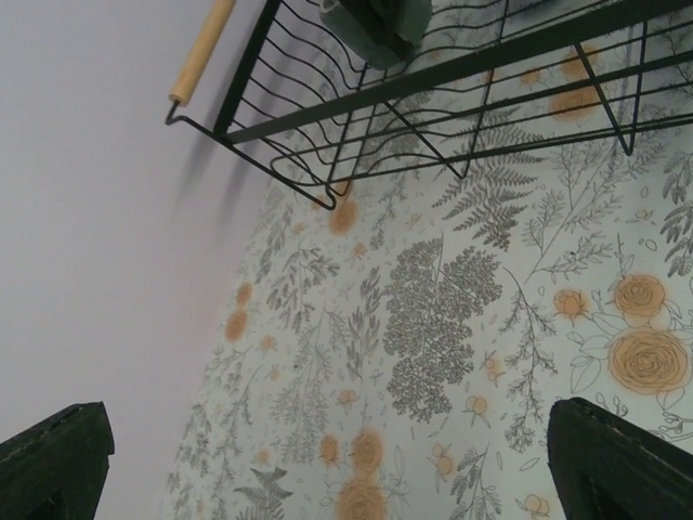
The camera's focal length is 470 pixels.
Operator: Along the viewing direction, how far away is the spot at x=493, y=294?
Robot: 36.0 cm
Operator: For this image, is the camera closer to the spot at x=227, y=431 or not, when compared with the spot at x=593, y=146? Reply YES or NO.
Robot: NO
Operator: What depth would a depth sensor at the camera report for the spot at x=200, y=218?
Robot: 55.4 cm
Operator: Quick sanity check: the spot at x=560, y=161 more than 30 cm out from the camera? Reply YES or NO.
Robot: YES
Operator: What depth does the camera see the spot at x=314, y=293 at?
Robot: 48.7 cm
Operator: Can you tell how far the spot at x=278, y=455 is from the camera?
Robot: 42.6 cm
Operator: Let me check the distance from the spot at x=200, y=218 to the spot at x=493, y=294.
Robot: 35.3 cm
